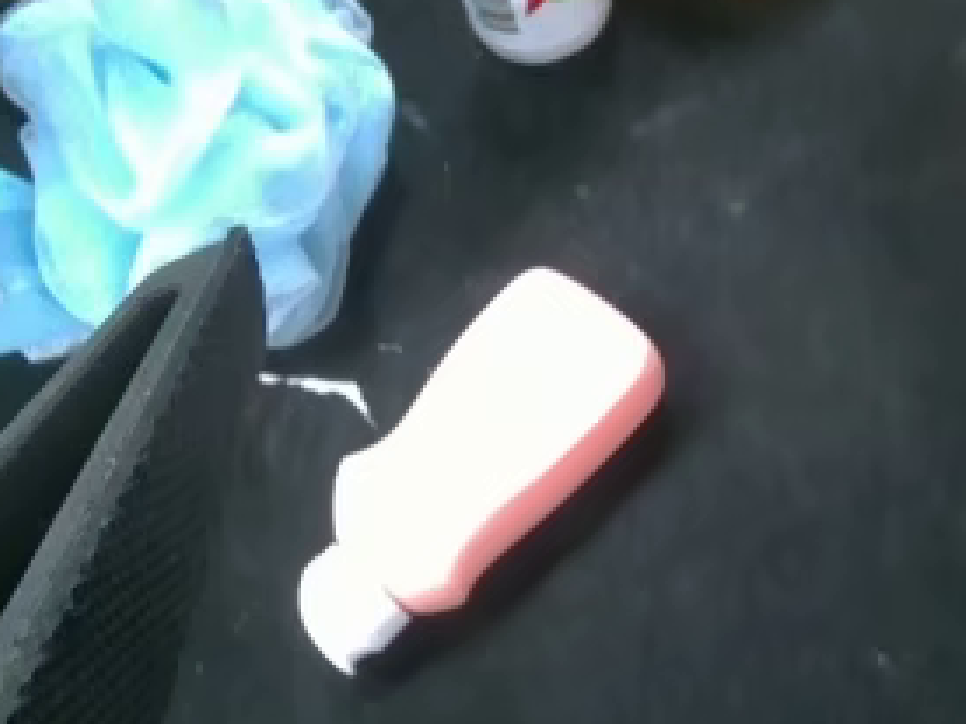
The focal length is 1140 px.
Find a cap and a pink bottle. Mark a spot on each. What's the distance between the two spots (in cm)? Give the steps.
Cap: at (355, 617), depth ≈ 29.1 cm
Pink bottle: at (540, 396), depth ≈ 30.3 cm
Difference in the image plane ≈ 7.3 cm
Depth difference = 30.3 − 29.1 = 1.2 cm
Total distance = √(difference in the image plane² + depth difference²) = √(7.3² + 1.2²) = 7.4 cm
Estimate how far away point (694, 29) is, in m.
0.389
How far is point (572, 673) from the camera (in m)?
0.292
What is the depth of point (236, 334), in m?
0.116
